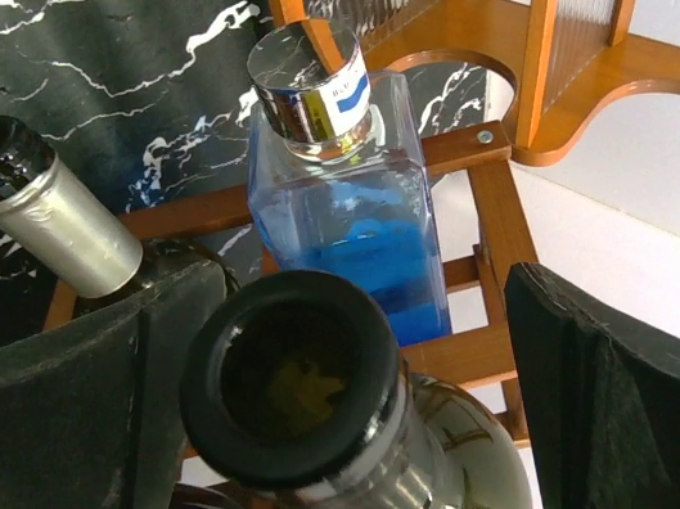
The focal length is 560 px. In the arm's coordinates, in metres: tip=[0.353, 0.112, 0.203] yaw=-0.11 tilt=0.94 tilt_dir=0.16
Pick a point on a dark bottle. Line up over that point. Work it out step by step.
Dark bottle: at (13, 181)
Where the gripper would land: (25, 88)
Offset right in the image ≈ -0.042 m
Offset up in the image ≈ 0.012 m (measured parallel to the ground, though from here the point appears below the landing spot)
Image right, in the arm's axes = (cos(yaw), sin(yaw)) = (cos(-0.11), sin(-0.11)) = (0.994, -0.110)
Image up, in the arm's axes = (-sin(yaw), cos(yaw)) = (0.110, 0.994)
Move = offset right · image right + offset up · image up = -0.042 · (0.994, -0.110) + 0.012 · (0.110, 0.994) = (-0.040, 0.017) m
Goal = tip + move = (0.353, 0.112) + (-0.040, 0.017) = (0.313, 0.129) m
Distance to move = √((-0.040)² + 0.017²) = 0.043 m
Already lined up (within 0.02 m)? 0.043 ≥ 0.02, so no
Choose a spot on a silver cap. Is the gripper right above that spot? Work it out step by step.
Silver cap: at (307, 71)
Where the gripper would land: (25, 88)
Offset right in the image ≈ 0.023 m
Offset up in the image ≈ 0.039 m
Image right, in the arm's axes = (cos(yaw), sin(yaw)) = (cos(-0.11), sin(-0.11)) = (0.994, -0.110)
Image up, in the arm's axes = (-sin(yaw), cos(yaw)) = (0.110, 0.994)
Move = offset right · image right + offset up · image up = 0.023 · (0.994, -0.110) + 0.039 · (0.110, 0.994) = (0.027, 0.036) m
Goal = tip + move = (0.353, 0.112) + (0.027, 0.036) = (0.380, 0.148) m
Distance to move = √(0.027² + 0.036²) = 0.045 m
Lined up (within 0.02 m)? 0.045 ≥ 0.02, so no
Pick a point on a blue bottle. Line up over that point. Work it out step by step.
Blue bottle: at (342, 212)
Where the gripper would land: (25, 88)
Offset right in the image ≈ 0.025 m
Offset up in the image ≈ -0.009 m
Image right, in the arm's axes = (cos(yaw), sin(yaw)) = (cos(-0.11), sin(-0.11)) = (0.994, -0.110)
Image up, in the arm's axes = (-sin(yaw), cos(yaw)) = (0.110, 0.994)
Move = offset right · image right + offset up · image up = 0.025 · (0.994, -0.110) + (-0.009) · (0.110, 0.994) = (0.024, -0.012) m
Goal = tip + move = (0.353, 0.112) + (0.024, -0.012) = (0.377, 0.100) m
Distance to move = √(0.024² + (-0.012)²) = 0.027 m
Already lined up (within 0.02 m)? 0.027 ≥ 0.02, so no
